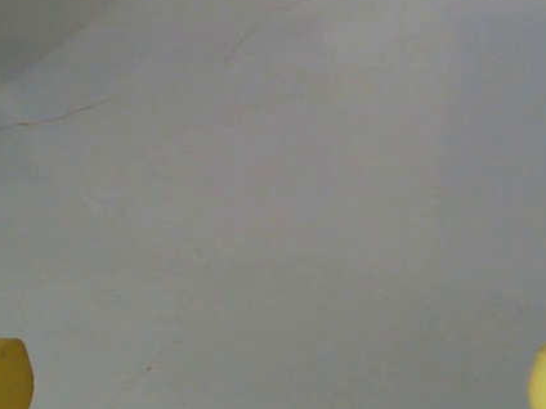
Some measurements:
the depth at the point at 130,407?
About 0.165 meters from the camera.
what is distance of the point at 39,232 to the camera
About 0.218 meters from the camera.
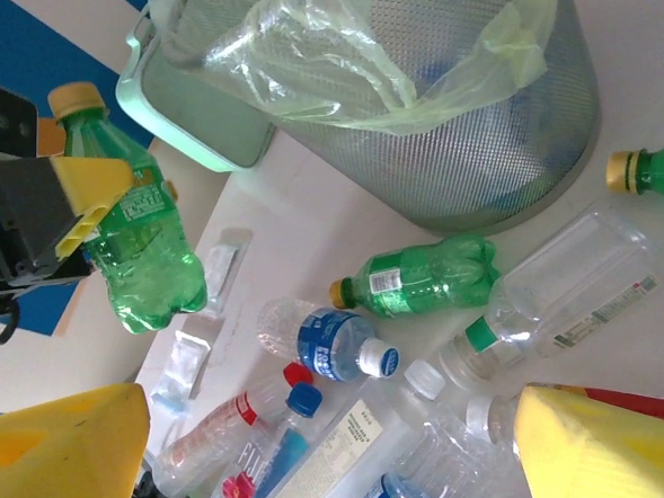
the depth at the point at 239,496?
About 0.398 meters from the camera.
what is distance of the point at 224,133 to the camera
About 0.671 meters from the camera.
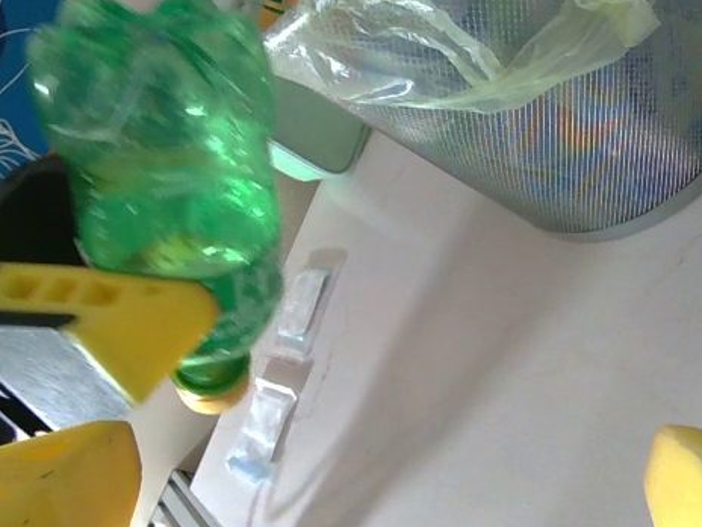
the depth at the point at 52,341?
About 0.160 meters from the camera.
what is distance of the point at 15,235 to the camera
About 0.215 meters from the camera.
